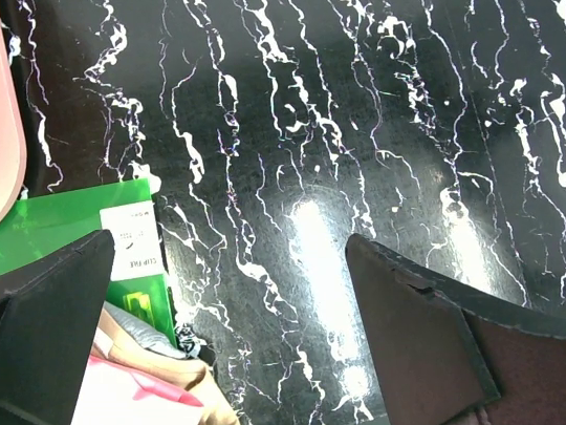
On the horizontal axis of the image, the gripper is positioned relative to the white label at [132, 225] on the right.
The way the white label must go, vertically in the frame, to land at the cloth at [113, 344] is down.
Keeping the gripper fixed, to line up with it the cloth at [113, 344] would have to be pushed in this view to the right.
